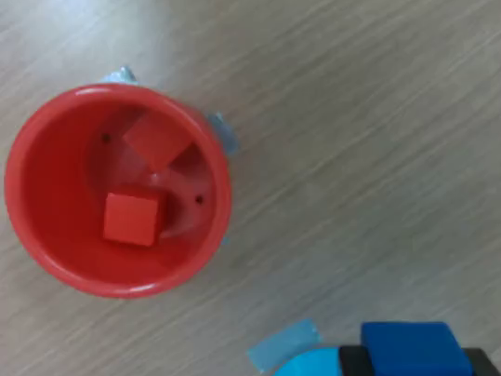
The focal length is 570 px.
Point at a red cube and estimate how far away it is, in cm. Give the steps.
Location: (135, 208)
Endpoints: (105, 210), (163, 219)
Span in pixels = sqrt((163 - 105)^2 + (219 - 210)^2) = 59 px
Real span: about 2.9 cm
Distance = focal length * real span / span in pixels = 570 * 2.9 / 59 = 28.0 cm
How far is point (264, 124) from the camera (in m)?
0.31
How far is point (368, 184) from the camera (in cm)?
32.2
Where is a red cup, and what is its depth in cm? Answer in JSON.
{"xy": [71, 156], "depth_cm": 28.9}
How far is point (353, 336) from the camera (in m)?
0.34
